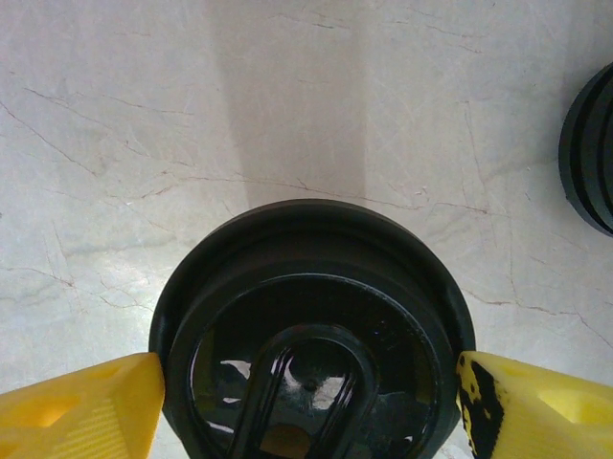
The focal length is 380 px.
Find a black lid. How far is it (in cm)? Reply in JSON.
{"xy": [311, 329], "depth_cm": 8.5}
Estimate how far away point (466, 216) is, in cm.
20.2
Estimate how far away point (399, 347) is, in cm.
8.7
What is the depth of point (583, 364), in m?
0.22
